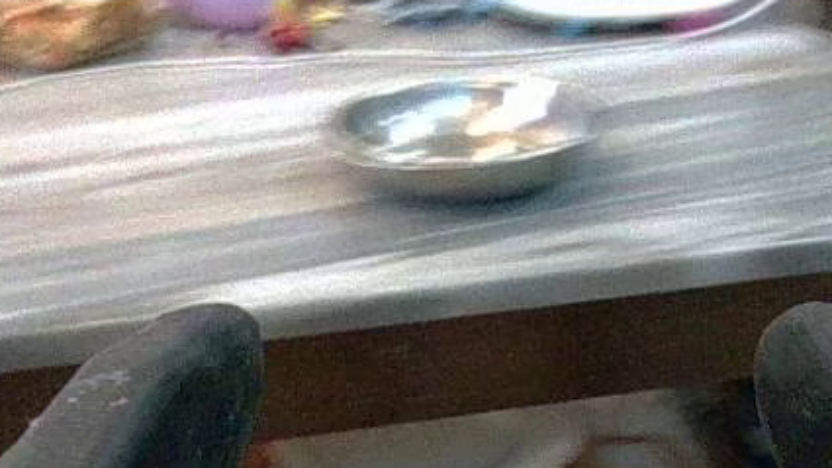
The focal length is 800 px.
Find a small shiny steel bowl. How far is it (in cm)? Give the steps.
Location: (466, 141)
Edge pixels: (340, 144), (594, 136)
Size in the image = √((594 - 340)² + (144 - 136)²) = 254 px
Real size ≈ 12.2 cm
Depth = focal length · real size / size in the image = 800 · 12.2 / 254 = 38.4 cm
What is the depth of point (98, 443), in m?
0.065
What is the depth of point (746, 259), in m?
0.328
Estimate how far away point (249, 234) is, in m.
0.358
